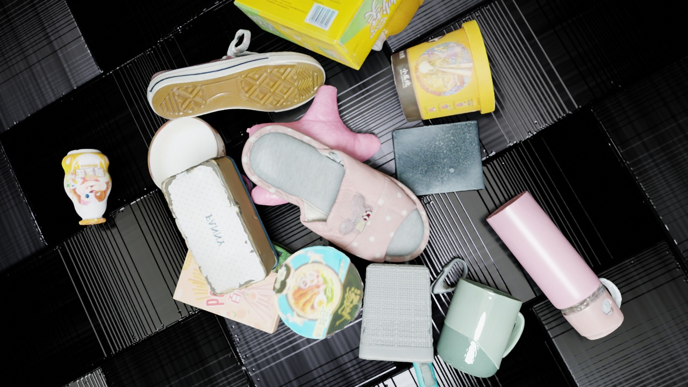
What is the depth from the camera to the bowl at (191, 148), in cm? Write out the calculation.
Edges: (149, 173), (221, 136)
True size parallel to the image plane ≈ 11.5 cm
Apparent size = √((221 - 149)² + (173 - 136)²) = 81 px
Focal length ≈ 490 px
Distance = focal length × true size / apparent size = 490 × 11.5 / 81 = 69.6 cm
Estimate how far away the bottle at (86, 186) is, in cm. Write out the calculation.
Edges: (84, 148), (94, 224)
True size parallel to the image plane ≈ 11.3 cm
Apparent size = √((94 - 84)² + (224 - 148)²) = 77 px
Distance = focal length × true size / apparent size = 490 × 11.3 / 77 = 71.9 cm
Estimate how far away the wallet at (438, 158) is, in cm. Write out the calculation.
Edges: (395, 164), (481, 154)
True size parallel to the image plane ≈ 12.1 cm
Apparent size = √((481 - 395)² + (164 - 154)²) = 87 px
Distance = focal length × true size / apparent size = 490 × 12.1 / 87 = 68.1 cm
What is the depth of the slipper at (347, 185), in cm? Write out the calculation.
Edges: (243, 148), (428, 242)
True size parallel to the image plane ≈ 26.5 cm
Apparent size = √((428 - 243)² + (242 - 148)²) = 208 px
Distance = focal length × true size / apparent size = 490 × 26.5 / 208 = 62.4 cm
